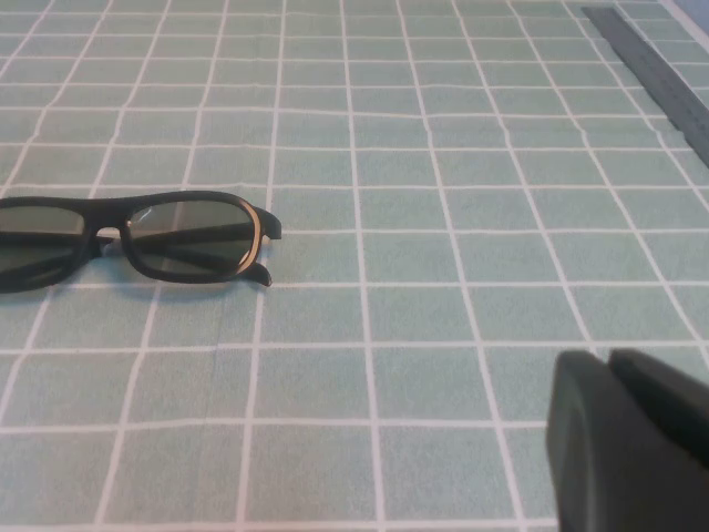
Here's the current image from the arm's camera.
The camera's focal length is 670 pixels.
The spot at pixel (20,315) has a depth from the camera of 0.34 m.
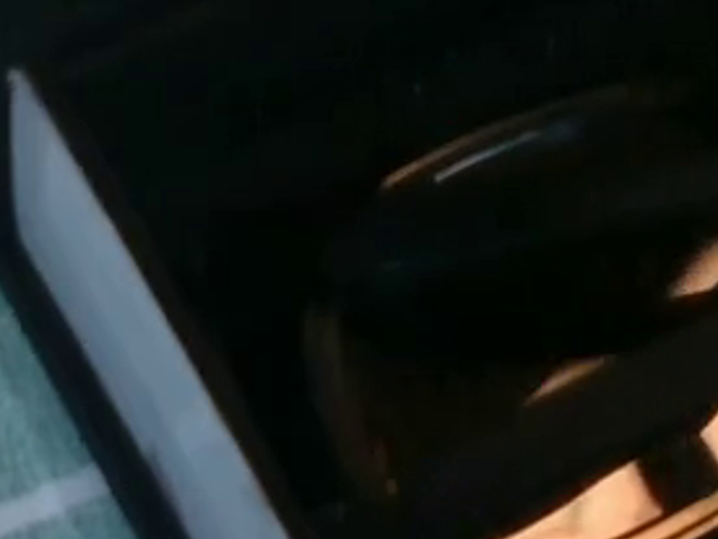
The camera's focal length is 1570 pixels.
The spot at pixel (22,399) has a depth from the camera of 0.15 m.
